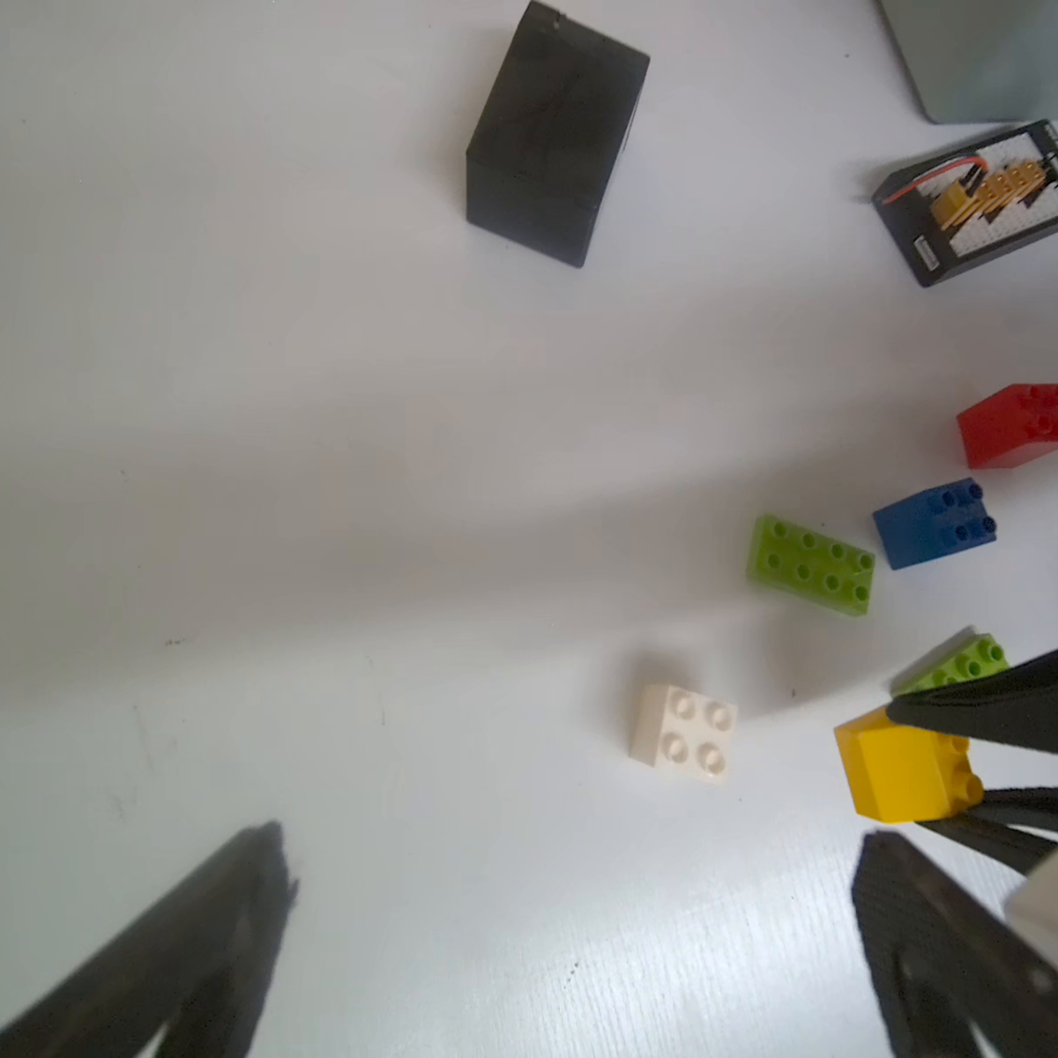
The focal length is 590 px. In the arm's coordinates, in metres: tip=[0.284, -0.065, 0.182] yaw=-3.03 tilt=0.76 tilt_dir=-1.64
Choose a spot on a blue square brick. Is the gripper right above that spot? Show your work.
Blue square brick: at (935, 523)
Spot straight below the gripper: (506, 762)
Error right in the picture ≈ 0.203 m
Error up in the picture ≈ 0.101 m
Picture right, in the arm's axes = (cos(yaw), sin(yaw)) = (cos(-3.03), sin(-3.03)) = (-0.994, -0.111)
Picture up, in the arm's axes = (-sin(yaw), cos(yaw)) = (0.111, -0.994)
Move = error right * picture right + error up * picture up = 0.203 * (-0.994, -0.111) + 0.101 * (0.111, -0.994) = (-0.191, -0.123) m
Goal = tip + move = (0.284, -0.065) + (-0.191, -0.123) = (0.093, -0.188) m
Length of the move = sqrt((-0.191)^2 + (-0.123)^2) = 0.227 m
Lined up (within 0.02 m)? 0.227 >= 0.02, so no
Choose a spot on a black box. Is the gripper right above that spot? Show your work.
Black box: at (570, 78)
Spot straight below the gripper: (506, 762)
Error right in the picture ≈ 0.020 m
Error up in the picture ≈ 0.305 m
Picture right, in the arm's axes = (cos(yaw), sin(yaw)) = (cos(-3.03), sin(-3.03)) = (-0.994, -0.111)
Picture up, in the arm's axes = (-sin(yaw), cos(yaw)) = (0.111, -0.994)
Move = error right * picture right + error up * picture up = 0.020 * (-0.994, -0.111) + 0.305 * (0.111, -0.994) = (0.014, -0.305) m
Goal = tip + move = (0.284, -0.065) + (0.014, -0.305) = (0.298, -0.370) m
Length of the move = sqrt(0.014^2 + (-0.305)^2) = 0.305 m
Lined up (within 0.02 m)? 0.305 >= 0.02, so no
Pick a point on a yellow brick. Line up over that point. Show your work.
Yellow brick: at (912, 777)
Spot straight below the gripper: (506, 762)
Error right in the picture ≈ 0.135 m
Error up in the picture ≈ -0.001 m
Picture right, in the arm's axes = (cos(yaw), sin(yaw)) = (cos(-3.03), sin(-3.03)) = (-0.994, -0.111)
Picture up, in the arm's axes = (-sin(yaw), cos(yaw)) = (0.111, -0.994)
Move = error right * picture right + error up * picture up = 0.135 * (-0.994, -0.111) + (-0.001) * (0.111, -0.994) = (-0.134, -0.014) m
Goal = tip + move = (0.284, -0.065) + (-0.134, -0.014) = (0.150, -0.079) m
Length of the move = sqrt((-0.134)^2 + (-0.014)^2) = 0.135 m
Lined up before the move (within 0.02 m)? 0.135 >= 0.02, so no
